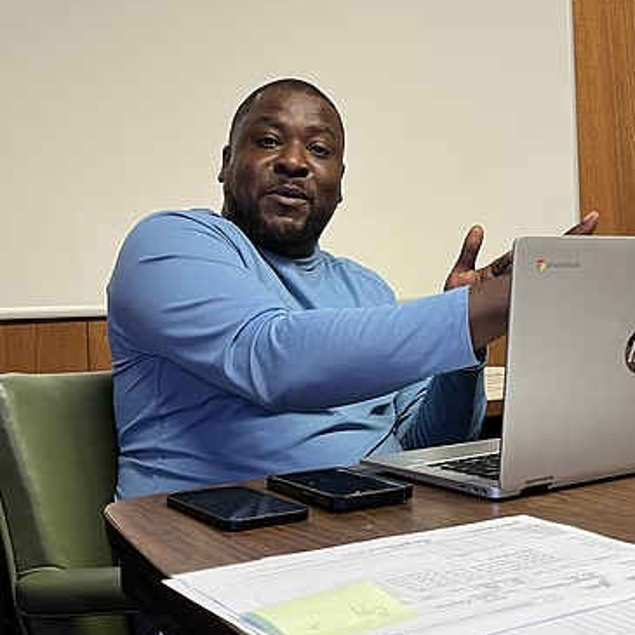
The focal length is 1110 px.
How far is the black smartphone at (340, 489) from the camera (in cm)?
110.9
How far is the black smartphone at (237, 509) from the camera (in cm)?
104.0
